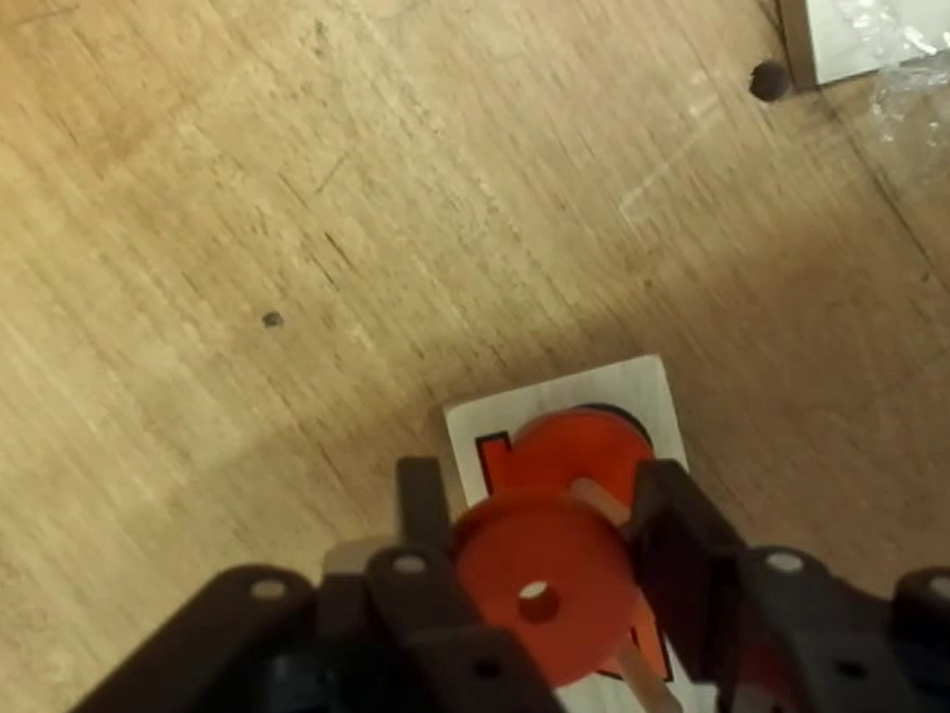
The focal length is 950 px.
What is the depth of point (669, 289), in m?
0.235
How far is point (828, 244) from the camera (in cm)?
23.3
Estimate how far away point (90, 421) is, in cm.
24.2
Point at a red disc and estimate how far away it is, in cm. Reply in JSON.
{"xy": [552, 590], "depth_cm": 15.9}
